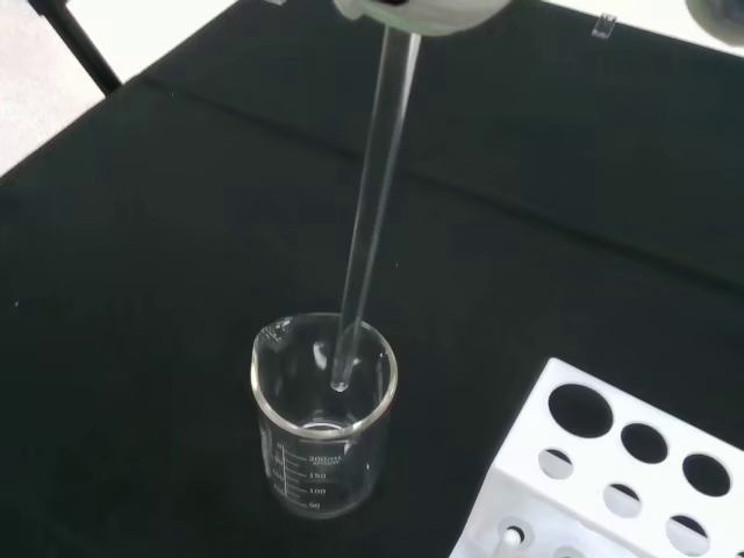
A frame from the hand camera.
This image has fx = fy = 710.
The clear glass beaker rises 9.6cm from the table.
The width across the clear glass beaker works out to 5.7cm.
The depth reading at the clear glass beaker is 31.8cm.
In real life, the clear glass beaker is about 10.9cm long.
